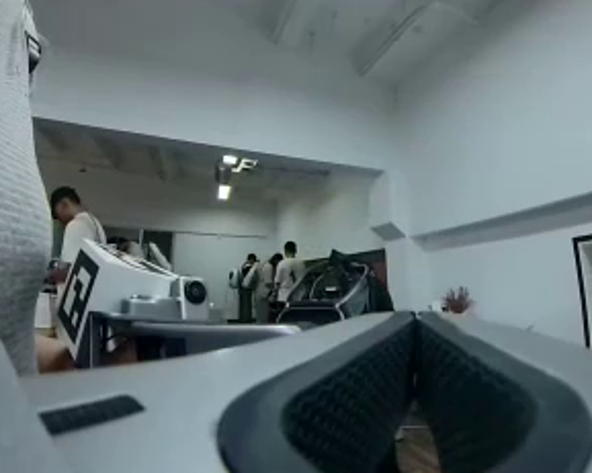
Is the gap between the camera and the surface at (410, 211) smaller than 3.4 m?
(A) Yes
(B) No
A
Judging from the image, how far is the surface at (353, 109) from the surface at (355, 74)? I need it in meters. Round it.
0.4 m
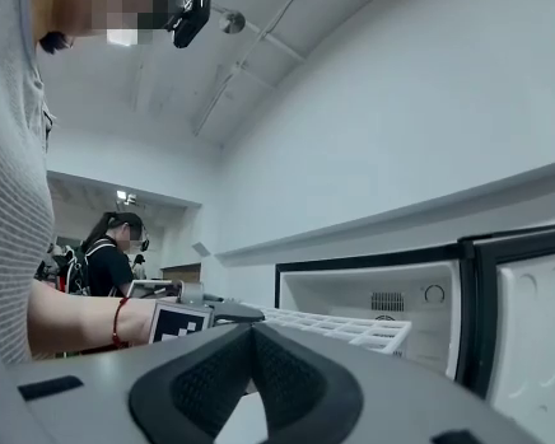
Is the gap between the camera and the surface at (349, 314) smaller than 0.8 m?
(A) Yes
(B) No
A
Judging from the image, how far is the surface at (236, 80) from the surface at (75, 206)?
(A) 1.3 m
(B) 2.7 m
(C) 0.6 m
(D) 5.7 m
D
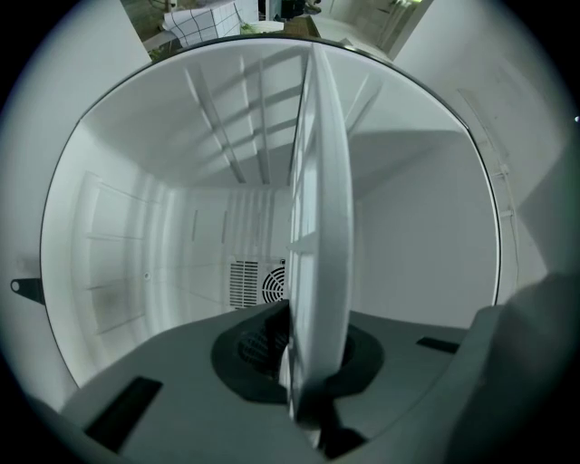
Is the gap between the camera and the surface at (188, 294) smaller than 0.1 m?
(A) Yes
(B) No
B
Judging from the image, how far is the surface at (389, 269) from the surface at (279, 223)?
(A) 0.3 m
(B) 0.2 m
B
